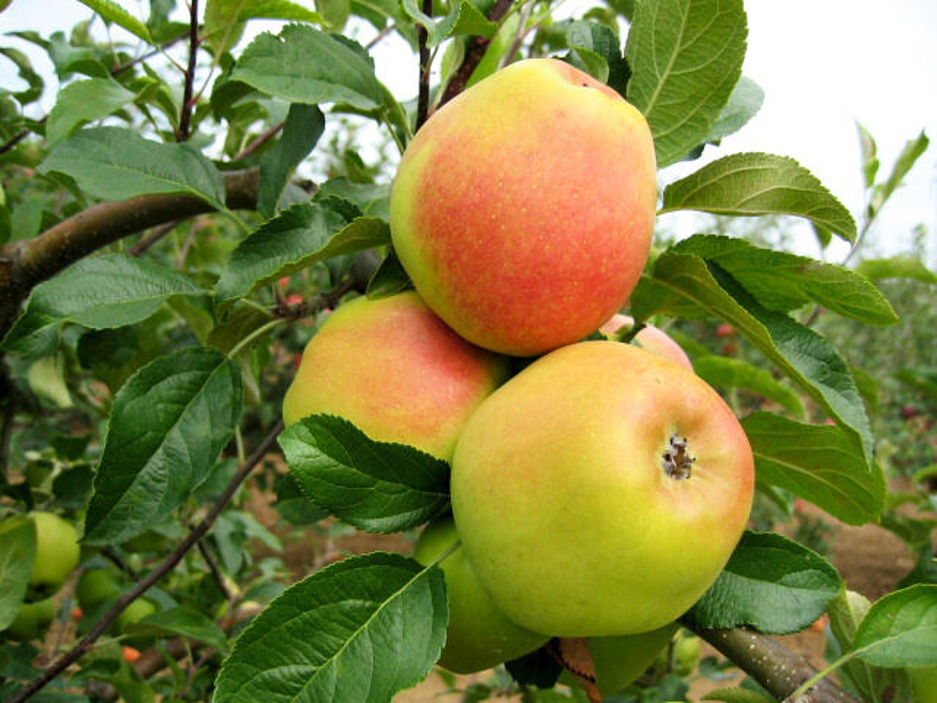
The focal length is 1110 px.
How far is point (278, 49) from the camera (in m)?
0.367
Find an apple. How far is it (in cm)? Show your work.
Position in the image: (600, 491)
Edges: (480, 576), (723, 403)
Apparent size = √((723 - 480)² + (576 - 403)²) = 298 px
Real size ≈ 7.7 cm
Distance = focal length × real size / apparent size = 1110 × 7.7 / 298 = 28.7 cm
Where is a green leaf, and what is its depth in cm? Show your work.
Position in the image: (757, 330)
Edges: (655, 265), (871, 438)
Apparent size = √((871 - 655)² + (438 - 265)²) = 277 px
Real size ≈ 8.0 cm
Distance = focal length × real size / apparent size = 1110 × 8.0 / 277 = 32.1 cm
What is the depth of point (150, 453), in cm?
35.1
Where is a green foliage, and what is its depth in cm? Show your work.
Position in the image: (365, 475)
Edges: (280, 441), (447, 507)
Apparent size = √((447 - 280)² + (507 - 441)²) = 180 px
Real size ≈ 5.0 cm
Distance = focal length × real size / apparent size = 1110 × 5.0 / 180 = 30.8 cm
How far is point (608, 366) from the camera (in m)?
0.297
